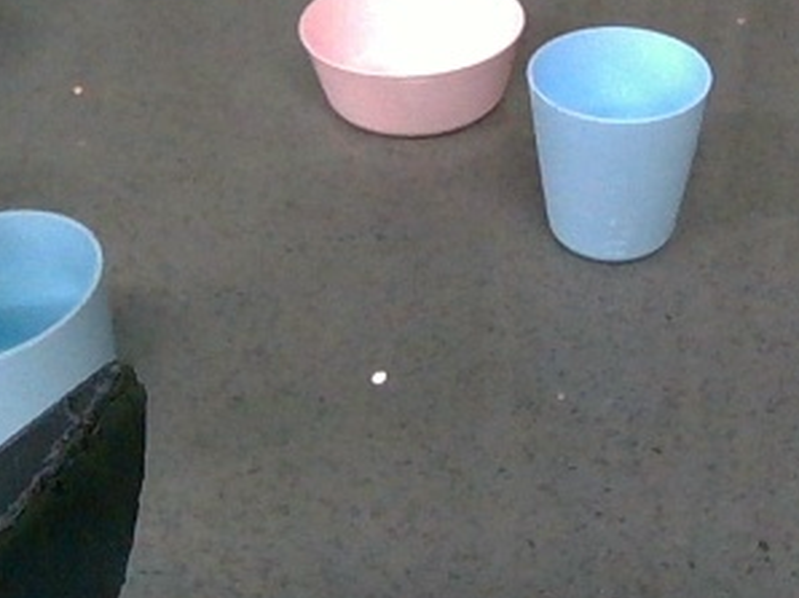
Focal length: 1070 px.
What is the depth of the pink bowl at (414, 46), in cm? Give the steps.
Physical size ≈ 11.2 cm
Opposite edges: (309, 52), (513, 52)
Size in the image = 513 - 309 = 204 px
Depth = focal length · physical size / size in the image = 1070 · 11.2 / 204 = 58.7 cm
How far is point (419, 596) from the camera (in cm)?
33.7
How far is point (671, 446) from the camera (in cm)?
38.7
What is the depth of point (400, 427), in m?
0.395
